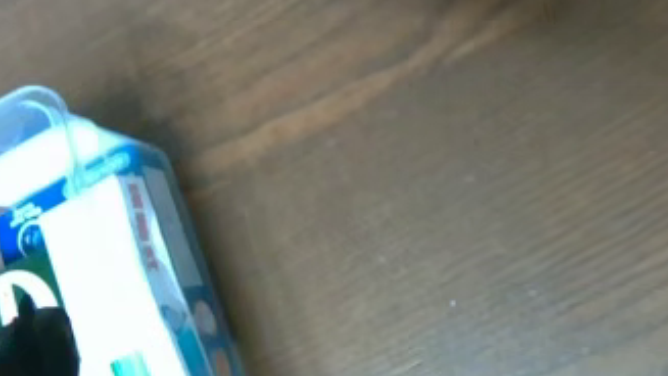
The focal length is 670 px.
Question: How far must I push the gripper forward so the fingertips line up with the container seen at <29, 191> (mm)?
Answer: 212 mm

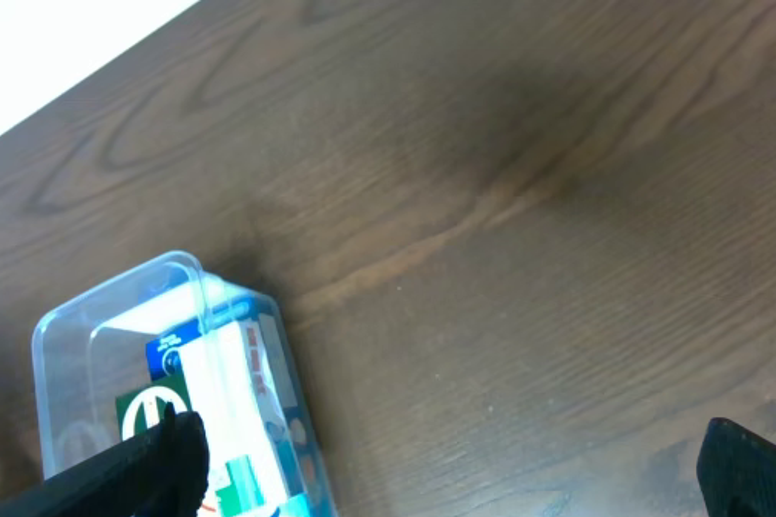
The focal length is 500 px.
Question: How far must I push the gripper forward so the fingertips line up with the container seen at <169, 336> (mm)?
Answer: 236 mm

